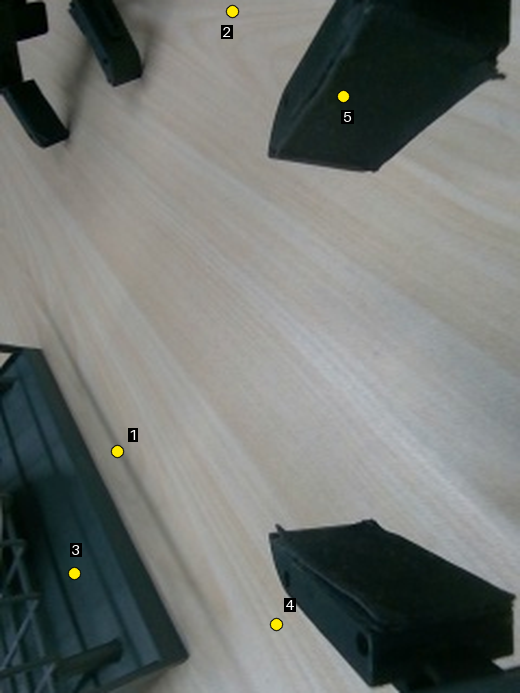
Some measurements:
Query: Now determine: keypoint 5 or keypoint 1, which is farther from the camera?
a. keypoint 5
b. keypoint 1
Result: b
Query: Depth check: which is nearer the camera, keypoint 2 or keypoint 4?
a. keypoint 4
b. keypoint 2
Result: a
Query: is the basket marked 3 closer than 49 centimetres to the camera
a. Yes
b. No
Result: a
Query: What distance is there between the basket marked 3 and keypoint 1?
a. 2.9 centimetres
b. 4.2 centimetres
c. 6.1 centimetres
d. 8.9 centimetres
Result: c
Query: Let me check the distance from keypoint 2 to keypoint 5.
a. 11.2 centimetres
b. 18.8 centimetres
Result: b
